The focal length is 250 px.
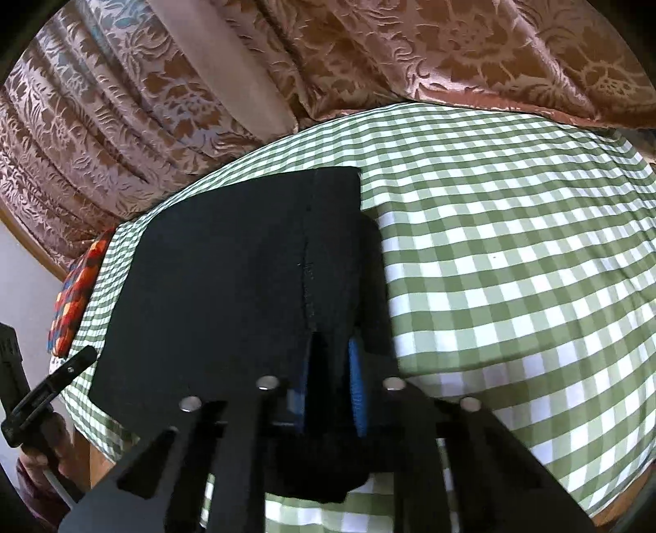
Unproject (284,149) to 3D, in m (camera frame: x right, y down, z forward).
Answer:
(-0.074, -0.217, 0.392)

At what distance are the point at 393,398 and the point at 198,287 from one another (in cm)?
15.8

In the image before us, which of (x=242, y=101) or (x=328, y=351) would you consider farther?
(x=242, y=101)

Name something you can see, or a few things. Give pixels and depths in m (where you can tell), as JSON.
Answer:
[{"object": "checked cloth", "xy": [512, 245], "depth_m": 0.163}, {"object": "pants", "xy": [225, 267], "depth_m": 0.171}, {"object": "brown floral curtain", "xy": [451, 49]}]

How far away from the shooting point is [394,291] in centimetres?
17.8

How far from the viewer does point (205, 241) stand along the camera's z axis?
194 millimetres

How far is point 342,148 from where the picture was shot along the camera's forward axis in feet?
1.07

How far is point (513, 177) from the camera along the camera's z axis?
19.9cm

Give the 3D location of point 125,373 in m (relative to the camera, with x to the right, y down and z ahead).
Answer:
(-0.176, 0.085, 0.154)

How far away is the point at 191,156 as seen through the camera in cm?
44.2

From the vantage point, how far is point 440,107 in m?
0.31

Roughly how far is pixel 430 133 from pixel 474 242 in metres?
0.20

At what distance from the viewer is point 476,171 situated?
0.727 ft

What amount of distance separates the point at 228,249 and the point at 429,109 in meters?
0.37

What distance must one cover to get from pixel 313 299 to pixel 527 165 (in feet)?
0.92

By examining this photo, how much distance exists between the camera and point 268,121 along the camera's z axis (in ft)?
1.33

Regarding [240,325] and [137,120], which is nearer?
[240,325]

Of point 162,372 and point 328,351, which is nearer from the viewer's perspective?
point 328,351
